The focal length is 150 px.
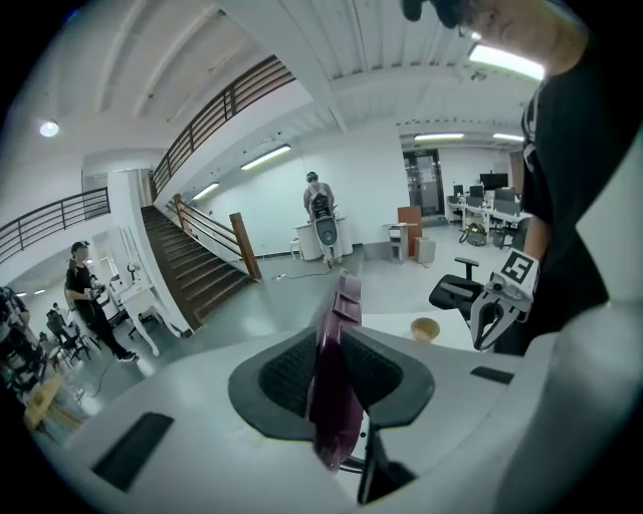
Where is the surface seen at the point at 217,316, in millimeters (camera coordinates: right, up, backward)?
(-1487, -864, -1745)

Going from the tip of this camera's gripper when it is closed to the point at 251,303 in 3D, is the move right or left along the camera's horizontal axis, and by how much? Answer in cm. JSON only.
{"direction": "left", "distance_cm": 104.9}

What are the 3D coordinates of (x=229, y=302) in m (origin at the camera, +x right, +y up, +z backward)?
(-1.483, -0.751, -2.061)

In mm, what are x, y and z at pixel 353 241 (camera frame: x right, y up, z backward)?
(604, 282, -3222)

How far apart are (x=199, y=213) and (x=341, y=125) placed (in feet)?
10.842

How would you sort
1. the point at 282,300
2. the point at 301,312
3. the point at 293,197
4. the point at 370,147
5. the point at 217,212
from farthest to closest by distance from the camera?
the point at 217,212
the point at 293,197
the point at 370,147
the point at 282,300
the point at 301,312

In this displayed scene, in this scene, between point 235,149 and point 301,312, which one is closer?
point 301,312

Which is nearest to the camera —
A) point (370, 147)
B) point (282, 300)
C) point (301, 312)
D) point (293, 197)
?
point (301, 312)

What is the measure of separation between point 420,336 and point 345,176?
9.764 ft

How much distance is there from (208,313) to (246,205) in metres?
2.839

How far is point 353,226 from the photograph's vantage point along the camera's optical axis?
10.212 ft

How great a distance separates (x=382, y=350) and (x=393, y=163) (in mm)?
3250

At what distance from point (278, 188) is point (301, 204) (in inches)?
27.19

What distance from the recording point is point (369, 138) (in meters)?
2.409

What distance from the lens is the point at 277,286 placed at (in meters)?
2.303

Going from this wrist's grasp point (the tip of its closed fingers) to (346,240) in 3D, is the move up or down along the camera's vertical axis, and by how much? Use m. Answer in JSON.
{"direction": "up", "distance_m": 0.319}

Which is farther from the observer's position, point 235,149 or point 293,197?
point 293,197

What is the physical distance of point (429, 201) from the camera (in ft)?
14.402

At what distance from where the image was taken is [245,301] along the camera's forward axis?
79.58 inches

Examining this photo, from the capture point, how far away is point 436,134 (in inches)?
91.83

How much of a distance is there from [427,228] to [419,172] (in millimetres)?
1913

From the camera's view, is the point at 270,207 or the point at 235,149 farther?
the point at 270,207

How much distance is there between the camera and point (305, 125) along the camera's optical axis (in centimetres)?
230.4

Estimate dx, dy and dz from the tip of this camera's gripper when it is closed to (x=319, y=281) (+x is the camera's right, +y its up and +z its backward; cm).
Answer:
(-8.5, -35.2, -211.1)

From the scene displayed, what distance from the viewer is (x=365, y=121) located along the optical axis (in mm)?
2300

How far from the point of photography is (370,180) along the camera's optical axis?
2.705 metres

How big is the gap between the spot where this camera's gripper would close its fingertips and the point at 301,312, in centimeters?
165.7
